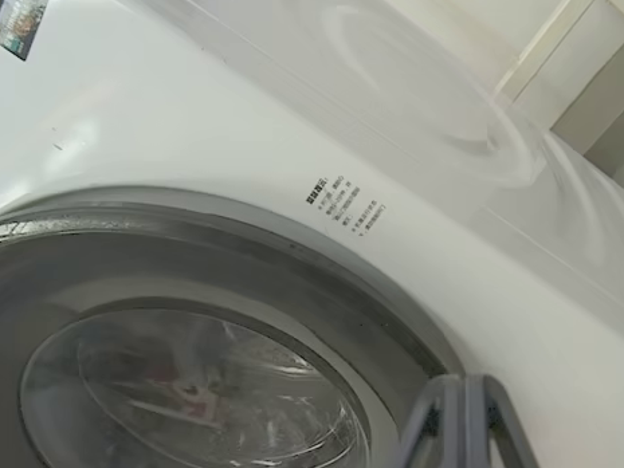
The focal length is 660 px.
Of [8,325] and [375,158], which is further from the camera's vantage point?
[8,325]

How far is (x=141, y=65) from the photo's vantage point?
446 mm

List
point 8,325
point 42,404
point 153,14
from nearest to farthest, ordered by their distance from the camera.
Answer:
point 153,14, point 8,325, point 42,404

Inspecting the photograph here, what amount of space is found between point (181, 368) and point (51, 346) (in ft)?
0.321

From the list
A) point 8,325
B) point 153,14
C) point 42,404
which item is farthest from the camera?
point 42,404

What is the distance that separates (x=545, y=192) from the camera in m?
0.638

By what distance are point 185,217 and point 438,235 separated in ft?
0.534

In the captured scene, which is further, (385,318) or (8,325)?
(8,325)

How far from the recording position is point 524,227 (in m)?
0.513

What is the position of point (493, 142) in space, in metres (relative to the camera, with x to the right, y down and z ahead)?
(0.181, -0.093, 0.667)

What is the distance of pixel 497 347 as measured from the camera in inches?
18.95

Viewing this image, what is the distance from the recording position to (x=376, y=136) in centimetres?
48.9

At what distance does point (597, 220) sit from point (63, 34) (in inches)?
20.33

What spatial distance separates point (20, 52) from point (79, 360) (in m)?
0.241

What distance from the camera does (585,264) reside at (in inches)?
20.82

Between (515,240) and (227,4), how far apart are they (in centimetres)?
26.6

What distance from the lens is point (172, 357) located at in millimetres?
570

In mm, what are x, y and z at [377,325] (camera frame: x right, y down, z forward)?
(42, 61, 439)

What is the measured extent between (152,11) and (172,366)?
0.926 feet

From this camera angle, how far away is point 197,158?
1.533 ft

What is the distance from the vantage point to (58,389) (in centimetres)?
60.8

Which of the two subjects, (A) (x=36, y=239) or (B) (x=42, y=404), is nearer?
(A) (x=36, y=239)

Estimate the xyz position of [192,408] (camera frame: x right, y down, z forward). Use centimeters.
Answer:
(-11.1, 16.2, 62.1)
